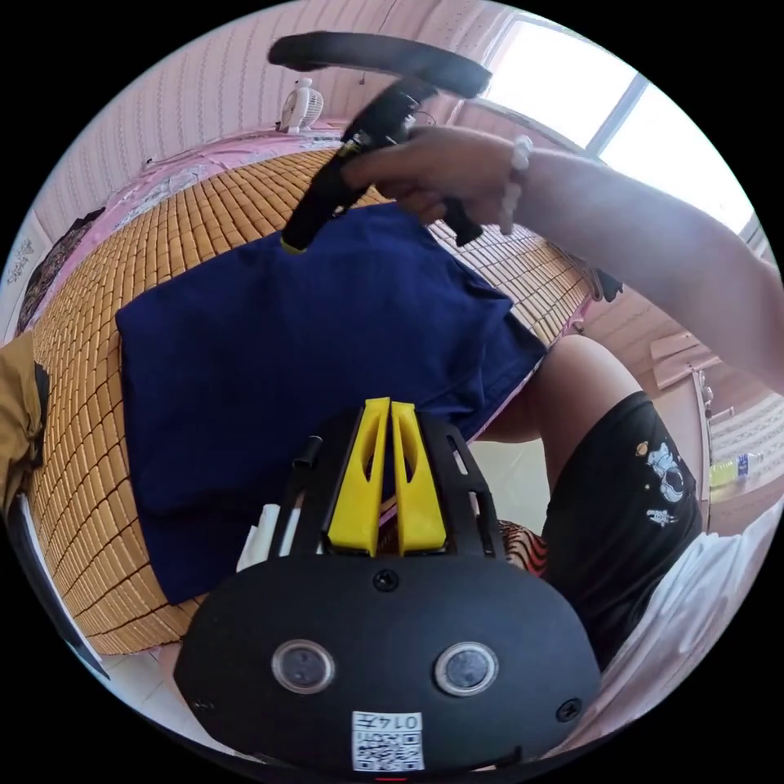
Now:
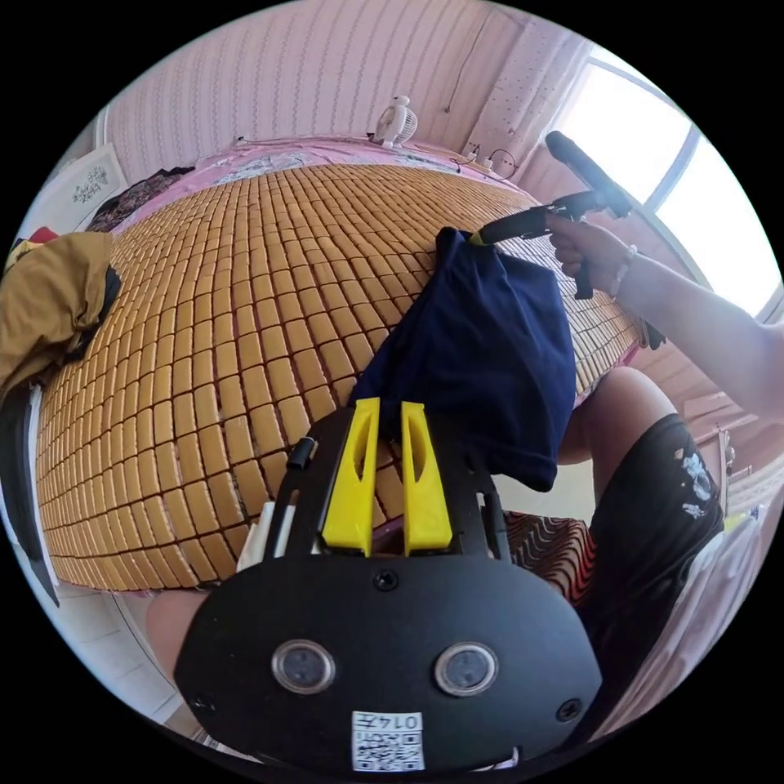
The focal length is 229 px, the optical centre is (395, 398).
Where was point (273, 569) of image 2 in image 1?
on the gripper
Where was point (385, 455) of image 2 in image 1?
hidden
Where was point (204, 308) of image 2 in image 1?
[104, 400]
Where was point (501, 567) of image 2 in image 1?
on the gripper
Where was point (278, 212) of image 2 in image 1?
[159, 255]
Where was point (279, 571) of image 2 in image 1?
on the gripper
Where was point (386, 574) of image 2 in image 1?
on the gripper
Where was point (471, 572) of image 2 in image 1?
on the gripper
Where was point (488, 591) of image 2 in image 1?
on the gripper
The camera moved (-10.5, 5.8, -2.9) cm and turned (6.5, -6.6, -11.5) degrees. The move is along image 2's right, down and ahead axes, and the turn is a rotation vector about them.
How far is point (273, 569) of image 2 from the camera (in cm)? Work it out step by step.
Match in image 1: it moves with the camera, so can't triangulate
Depth ≈ 4.4 cm
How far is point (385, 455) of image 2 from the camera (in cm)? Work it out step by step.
Match in image 1: hidden, so can't triangulate
Depth ≈ 19.1 cm
